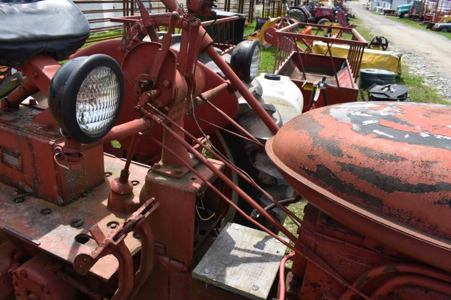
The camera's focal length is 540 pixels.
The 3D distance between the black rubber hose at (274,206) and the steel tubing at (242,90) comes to 0.40 m.
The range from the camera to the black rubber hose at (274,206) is 1.76 m.
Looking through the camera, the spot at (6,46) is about 1.66 m away.
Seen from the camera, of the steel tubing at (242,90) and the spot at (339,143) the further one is the steel tubing at (242,90).
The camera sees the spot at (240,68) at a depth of 1.80 m.
